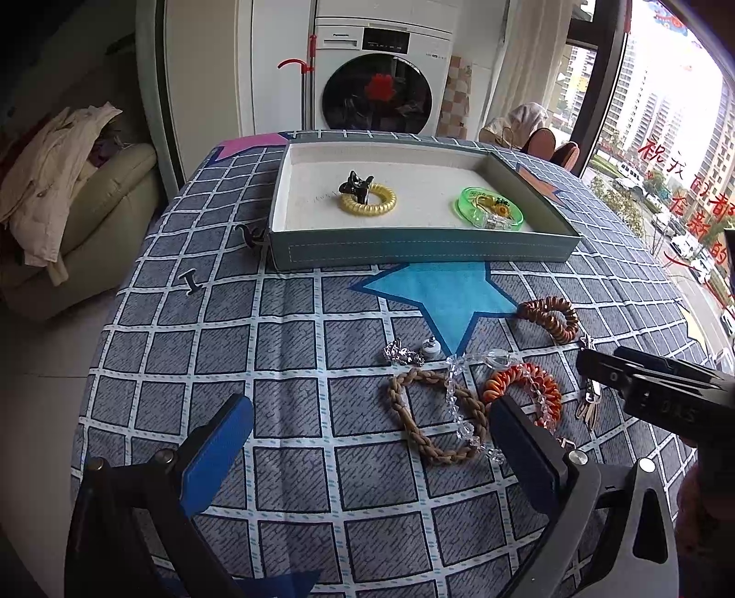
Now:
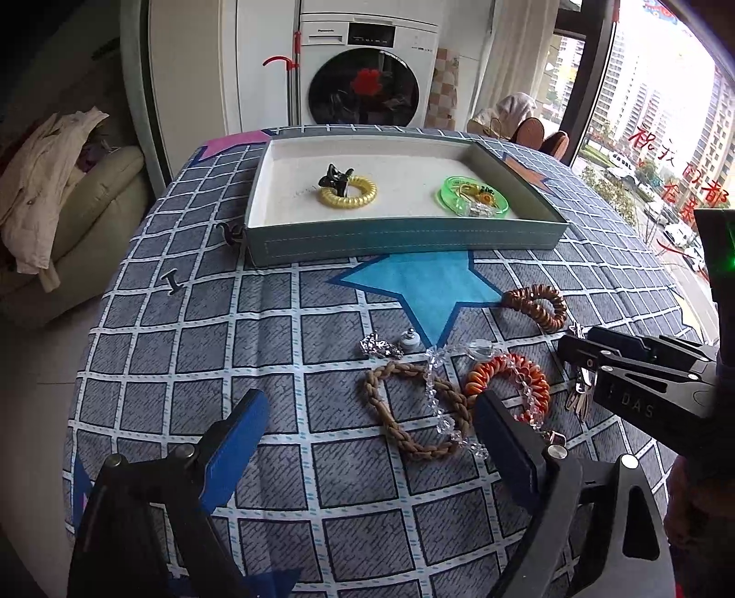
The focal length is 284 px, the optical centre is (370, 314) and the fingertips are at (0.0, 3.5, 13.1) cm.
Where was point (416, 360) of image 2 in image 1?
[437, 368]
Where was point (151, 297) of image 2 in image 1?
[169, 296]
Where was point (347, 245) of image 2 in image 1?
[369, 252]
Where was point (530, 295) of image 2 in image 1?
[544, 306]
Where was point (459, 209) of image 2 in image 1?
[476, 220]
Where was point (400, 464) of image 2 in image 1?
[420, 468]
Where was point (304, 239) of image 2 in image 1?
[327, 245]
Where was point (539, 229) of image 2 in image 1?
[552, 242]
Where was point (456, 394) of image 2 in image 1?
[474, 401]
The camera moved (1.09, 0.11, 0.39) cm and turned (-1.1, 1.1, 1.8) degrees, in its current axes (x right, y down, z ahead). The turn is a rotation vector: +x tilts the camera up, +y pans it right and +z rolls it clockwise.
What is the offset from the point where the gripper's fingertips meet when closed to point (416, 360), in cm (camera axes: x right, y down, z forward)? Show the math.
Same point in image 1: (437, 368)
Lens distortion: too large to triangulate
Depth: about 16.3 cm
Right of the camera = (x - centre x) * depth / focal length = (416 - 370) * 16.3 / 284 = 2.6 cm
Down from the camera = (y - centre y) * depth / focal length = (360 - 314) * 16.3 / 284 = 2.6 cm
Offset = (right, down, depth) - fingertips = (2.6, 2.6, 16.3) - (0.0, 3.5, 13.1) = (2.6, -0.9, 3.2) cm
Would closing now pinch that exact spot? no
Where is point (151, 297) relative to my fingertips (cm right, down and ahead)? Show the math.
Same point in image 1: (169, 296)
Lens distortion: too large to triangulate
Depth: about 17.6 cm
Right of the camera: about -17.4 cm
Down from the camera: about -1.4 cm
Offset = (right, down, depth) - fingertips = (-17.4, -1.4, 17.6) - (0.0, 3.5, 13.1) = (-17.4, -4.9, 4.5) cm
Would closing now pinch that exact spot? no
